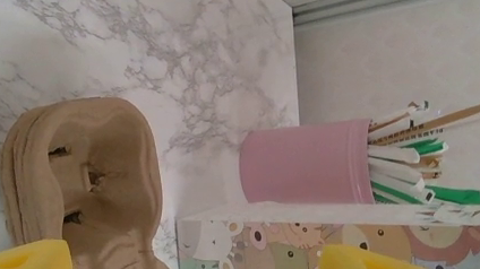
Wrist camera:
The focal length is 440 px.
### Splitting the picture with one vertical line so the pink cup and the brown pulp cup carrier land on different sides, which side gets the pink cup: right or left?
Right

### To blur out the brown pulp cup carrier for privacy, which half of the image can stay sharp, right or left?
Right

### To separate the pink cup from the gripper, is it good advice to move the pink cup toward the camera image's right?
Yes

